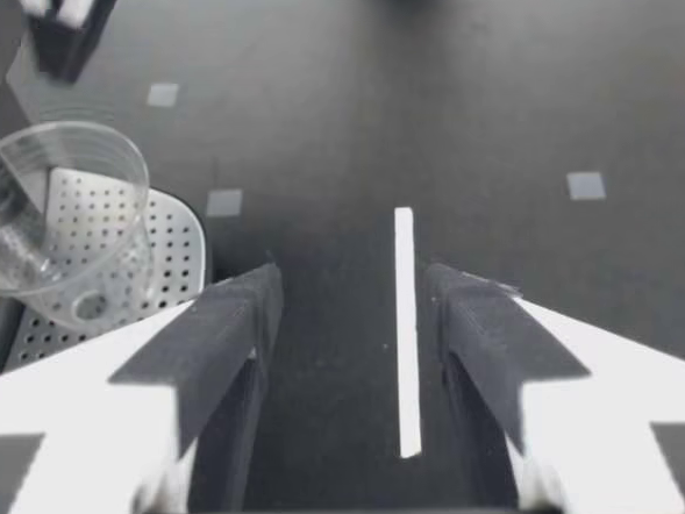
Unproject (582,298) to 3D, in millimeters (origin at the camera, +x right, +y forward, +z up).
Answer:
(123, 379, -21)

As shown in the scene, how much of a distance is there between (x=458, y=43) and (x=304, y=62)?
0.102m

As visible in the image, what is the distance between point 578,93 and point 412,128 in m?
0.105

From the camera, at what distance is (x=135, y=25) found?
1.700ft

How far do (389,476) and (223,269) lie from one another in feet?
0.475

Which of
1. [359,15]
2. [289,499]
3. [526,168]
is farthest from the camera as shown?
[359,15]

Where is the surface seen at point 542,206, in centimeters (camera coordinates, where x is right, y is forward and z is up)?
(11.1, 41.0, 2.8)

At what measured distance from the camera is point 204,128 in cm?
46.4

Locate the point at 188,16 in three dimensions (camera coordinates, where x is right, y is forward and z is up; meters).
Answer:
(-0.107, 0.517, 0.168)

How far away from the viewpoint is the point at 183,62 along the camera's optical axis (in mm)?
495

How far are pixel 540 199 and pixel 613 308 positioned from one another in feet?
0.246

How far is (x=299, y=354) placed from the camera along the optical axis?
0.379 metres

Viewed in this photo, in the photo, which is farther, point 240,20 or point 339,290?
point 240,20

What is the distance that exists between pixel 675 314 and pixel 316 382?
183 millimetres

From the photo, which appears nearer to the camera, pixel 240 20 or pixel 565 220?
pixel 565 220

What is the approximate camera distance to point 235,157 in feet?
1.476

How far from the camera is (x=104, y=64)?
503 millimetres

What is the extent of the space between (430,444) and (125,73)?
318 mm

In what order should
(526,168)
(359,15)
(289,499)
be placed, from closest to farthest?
1. (289,499)
2. (526,168)
3. (359,15)

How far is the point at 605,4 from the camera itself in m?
0.488

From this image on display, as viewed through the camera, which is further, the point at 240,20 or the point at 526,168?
the point at 240,20

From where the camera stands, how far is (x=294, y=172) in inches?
17.29

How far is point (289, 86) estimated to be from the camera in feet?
1.561
